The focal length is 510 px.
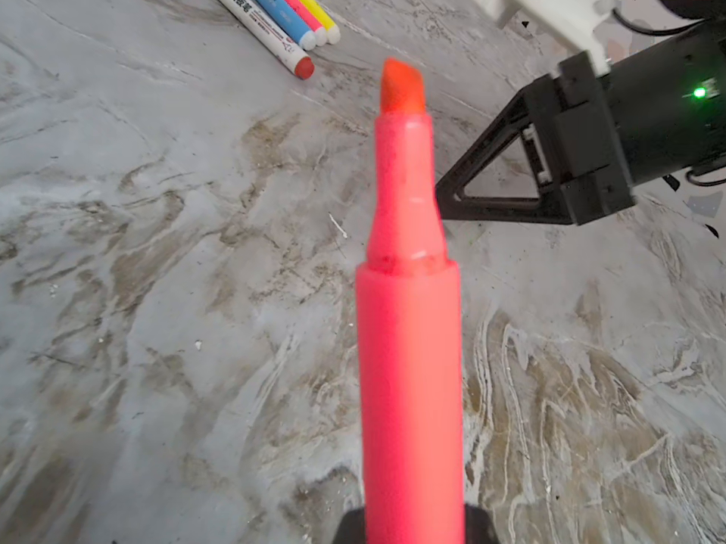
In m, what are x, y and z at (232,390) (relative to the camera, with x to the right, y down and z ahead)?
(-0.054, 0.047, 0.230)

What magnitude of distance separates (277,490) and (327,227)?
0.466 ft

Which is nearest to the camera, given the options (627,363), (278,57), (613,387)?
(613,387)

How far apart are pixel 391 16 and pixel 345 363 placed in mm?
387

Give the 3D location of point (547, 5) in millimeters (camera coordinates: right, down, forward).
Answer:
(90, -121, 235)

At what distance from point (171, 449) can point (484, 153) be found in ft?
0.619

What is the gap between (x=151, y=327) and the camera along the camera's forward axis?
0.232m

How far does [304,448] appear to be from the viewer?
0.228 metres

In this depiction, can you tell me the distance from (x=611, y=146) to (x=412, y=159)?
0.576 ft

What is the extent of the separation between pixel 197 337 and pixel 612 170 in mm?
194

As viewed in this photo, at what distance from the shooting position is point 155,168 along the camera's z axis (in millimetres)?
281

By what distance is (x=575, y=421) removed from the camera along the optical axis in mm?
301

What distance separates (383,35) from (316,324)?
1.071 ft

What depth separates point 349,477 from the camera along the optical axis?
8.95 inches

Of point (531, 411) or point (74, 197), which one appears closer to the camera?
point (74, 197)

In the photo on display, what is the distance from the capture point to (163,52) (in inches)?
13.30

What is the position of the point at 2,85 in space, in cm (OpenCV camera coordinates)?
(-17.5, -8.7, 27.3)

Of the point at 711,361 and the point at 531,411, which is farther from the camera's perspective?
the point at 711,361

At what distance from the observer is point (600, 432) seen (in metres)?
0.303

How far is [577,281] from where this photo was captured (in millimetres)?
385

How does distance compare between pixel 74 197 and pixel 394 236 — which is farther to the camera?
pixel 74 197

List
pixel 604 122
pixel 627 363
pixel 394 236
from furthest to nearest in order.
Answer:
pixel 627 363 > pixel 604 122 > pixel 394 236

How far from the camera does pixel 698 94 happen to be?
0.666ft
